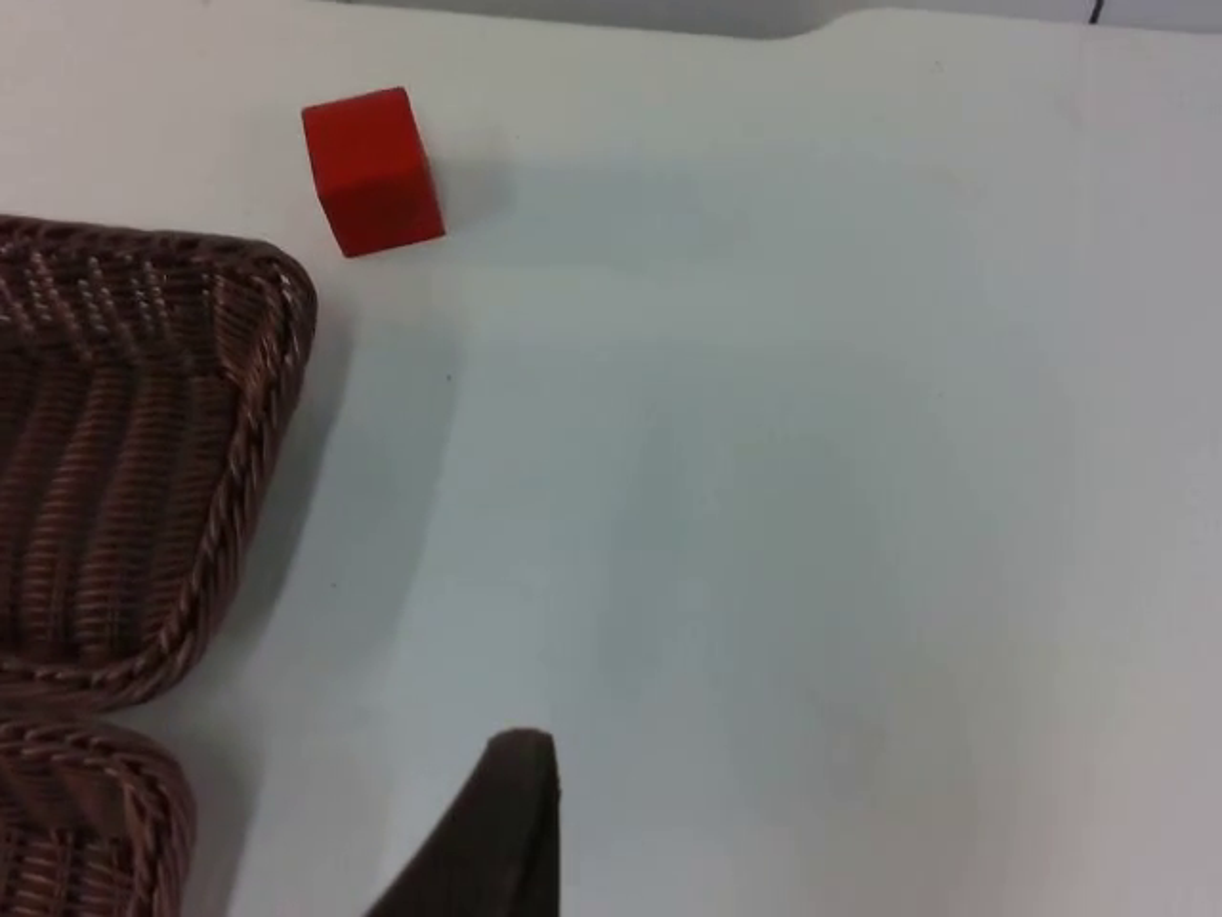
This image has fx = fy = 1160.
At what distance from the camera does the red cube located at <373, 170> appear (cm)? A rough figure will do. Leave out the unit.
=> 51
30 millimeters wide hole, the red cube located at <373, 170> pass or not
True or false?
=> false
